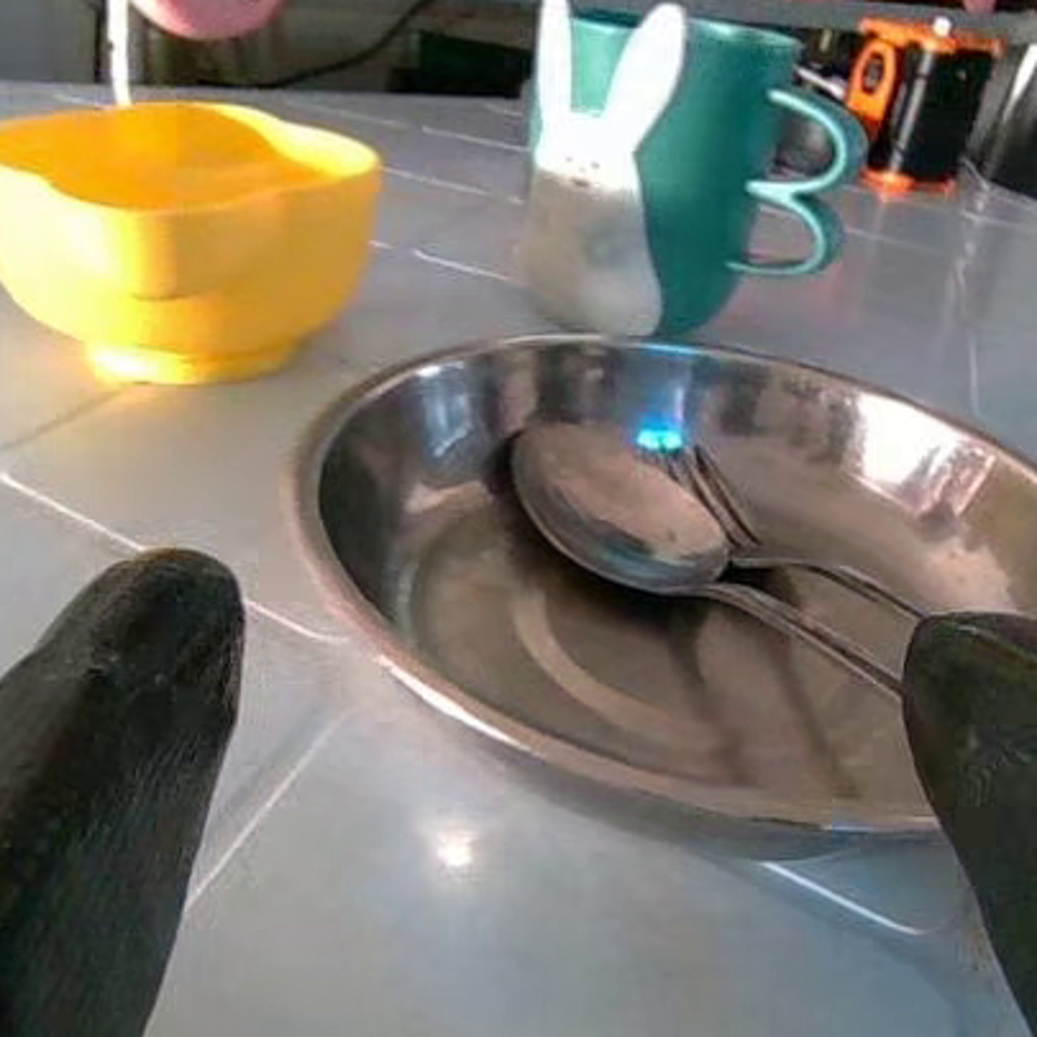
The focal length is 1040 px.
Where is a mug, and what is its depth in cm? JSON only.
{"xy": [661, 111], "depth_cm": 29.6}
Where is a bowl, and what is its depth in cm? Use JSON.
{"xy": [183, 239], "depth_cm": 22.9}
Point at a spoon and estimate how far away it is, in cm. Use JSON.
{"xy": [615, 515], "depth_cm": 22.7}
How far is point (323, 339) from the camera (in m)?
0.323
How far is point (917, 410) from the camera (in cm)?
24.4
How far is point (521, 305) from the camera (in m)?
0.369
